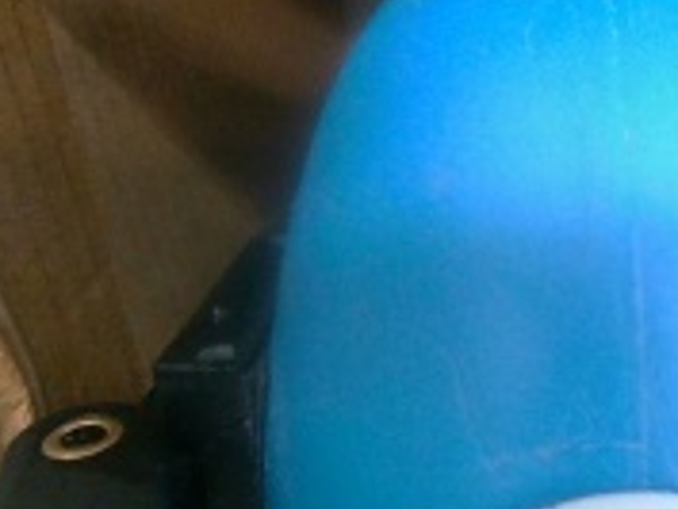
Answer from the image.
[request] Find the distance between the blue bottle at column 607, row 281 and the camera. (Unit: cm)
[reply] 7cm
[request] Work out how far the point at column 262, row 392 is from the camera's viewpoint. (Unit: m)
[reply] 0.08m
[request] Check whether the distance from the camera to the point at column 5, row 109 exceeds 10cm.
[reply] no
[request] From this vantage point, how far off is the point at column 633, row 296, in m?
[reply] 0.07m
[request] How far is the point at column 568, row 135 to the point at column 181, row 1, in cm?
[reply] 7cm
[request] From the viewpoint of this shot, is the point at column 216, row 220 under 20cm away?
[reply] yes
